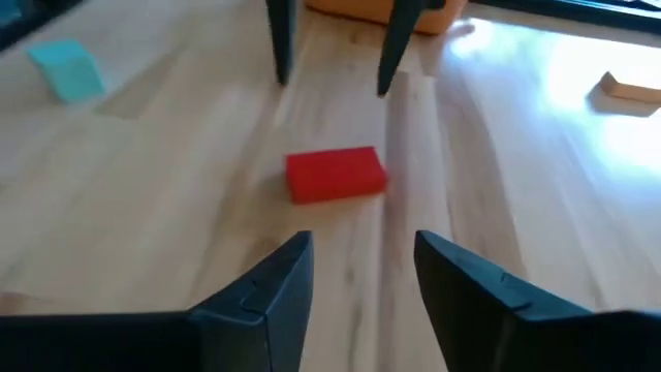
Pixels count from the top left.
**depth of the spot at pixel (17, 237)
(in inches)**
6.8 inches

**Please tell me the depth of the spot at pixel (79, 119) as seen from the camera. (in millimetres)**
233 millimetres

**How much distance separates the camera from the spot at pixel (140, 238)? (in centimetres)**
18.1 centimetres

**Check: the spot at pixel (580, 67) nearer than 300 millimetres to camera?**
no

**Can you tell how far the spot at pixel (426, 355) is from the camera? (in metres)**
0.160 metres

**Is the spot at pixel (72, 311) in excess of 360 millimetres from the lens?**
no

